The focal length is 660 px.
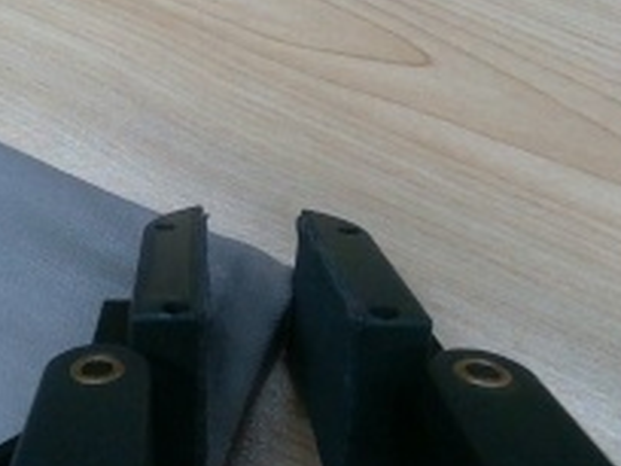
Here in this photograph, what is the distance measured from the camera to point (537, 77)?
15.1 cm

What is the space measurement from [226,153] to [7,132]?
45mm

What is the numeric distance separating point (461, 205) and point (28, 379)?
0.278 feet

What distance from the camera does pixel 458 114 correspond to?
143 millimetres

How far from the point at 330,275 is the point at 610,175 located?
81 mm

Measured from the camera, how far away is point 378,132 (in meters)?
0.14

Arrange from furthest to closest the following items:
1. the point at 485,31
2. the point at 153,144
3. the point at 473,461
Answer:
the point at 485,31 → the point at 153,144 → the point at 473,461

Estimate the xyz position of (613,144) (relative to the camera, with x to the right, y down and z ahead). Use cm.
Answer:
(5.9, -1.7, 14.4)

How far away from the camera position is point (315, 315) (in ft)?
0.28

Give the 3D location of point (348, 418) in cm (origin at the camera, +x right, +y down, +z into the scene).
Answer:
(0.4, 2.1, 7.7)

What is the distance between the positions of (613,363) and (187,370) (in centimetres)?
8.0

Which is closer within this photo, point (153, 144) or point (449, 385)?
point (449, 385)

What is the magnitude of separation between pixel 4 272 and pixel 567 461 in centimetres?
7.6

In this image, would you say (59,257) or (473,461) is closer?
(473,461)

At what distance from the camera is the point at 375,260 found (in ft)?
0.28

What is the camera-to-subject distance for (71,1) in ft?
0.47

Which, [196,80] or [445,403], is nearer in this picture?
[445,403]

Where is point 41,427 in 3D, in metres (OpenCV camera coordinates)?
(-0.025, 0.018, 0.058)

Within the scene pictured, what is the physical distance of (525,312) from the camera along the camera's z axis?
0.406 ft

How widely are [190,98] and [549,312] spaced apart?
0.08 m

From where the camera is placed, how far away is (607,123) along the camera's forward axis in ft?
0.48

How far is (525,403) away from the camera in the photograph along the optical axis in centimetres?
7.0

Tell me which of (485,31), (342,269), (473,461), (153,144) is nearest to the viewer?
(473,461)
